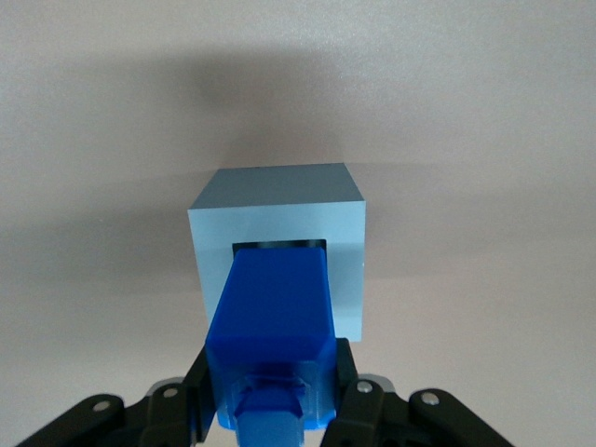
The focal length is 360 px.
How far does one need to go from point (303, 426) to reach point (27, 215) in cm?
26.2

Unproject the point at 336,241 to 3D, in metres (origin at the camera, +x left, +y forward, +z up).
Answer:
(-0.018, 0.191, -0.009)

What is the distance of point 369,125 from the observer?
24.4 cm

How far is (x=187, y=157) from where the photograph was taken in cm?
25.0

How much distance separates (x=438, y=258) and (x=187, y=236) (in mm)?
197

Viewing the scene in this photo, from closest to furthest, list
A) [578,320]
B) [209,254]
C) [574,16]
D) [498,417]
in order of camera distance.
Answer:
[209,254]
[574,16]
[578,320]
[498,417]

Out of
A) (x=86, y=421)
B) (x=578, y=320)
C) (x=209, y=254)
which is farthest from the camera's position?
(x=578, y=320)

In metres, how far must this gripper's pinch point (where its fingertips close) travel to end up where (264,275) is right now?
0.032

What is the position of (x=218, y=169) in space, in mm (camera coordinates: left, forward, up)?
(59, 253, 39)

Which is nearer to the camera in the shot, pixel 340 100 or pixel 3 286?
pixel 340 100

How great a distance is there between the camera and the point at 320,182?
213mm

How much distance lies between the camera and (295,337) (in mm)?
125

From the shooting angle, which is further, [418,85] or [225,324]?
[418,85]

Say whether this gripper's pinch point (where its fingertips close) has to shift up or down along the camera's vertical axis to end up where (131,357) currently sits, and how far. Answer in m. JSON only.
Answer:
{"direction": "down", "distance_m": 0.066}

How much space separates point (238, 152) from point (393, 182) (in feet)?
0.369

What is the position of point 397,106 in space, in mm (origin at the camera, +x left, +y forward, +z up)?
(-64, 239, 79)

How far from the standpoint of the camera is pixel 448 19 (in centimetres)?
22.0

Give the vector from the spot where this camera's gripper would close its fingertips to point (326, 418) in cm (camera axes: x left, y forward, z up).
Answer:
(-1.9, -2.5, -1.8)

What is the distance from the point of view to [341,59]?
227 mm

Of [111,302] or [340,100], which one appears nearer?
[340,100]

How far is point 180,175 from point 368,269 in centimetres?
16.0

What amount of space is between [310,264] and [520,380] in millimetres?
299

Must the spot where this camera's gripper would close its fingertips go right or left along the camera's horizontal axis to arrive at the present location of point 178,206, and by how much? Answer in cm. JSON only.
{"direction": "left", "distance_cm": 8.1}

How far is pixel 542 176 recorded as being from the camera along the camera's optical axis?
0.857 feet

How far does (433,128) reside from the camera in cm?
24.6

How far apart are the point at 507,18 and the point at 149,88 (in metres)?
0.230

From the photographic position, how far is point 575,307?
309mm
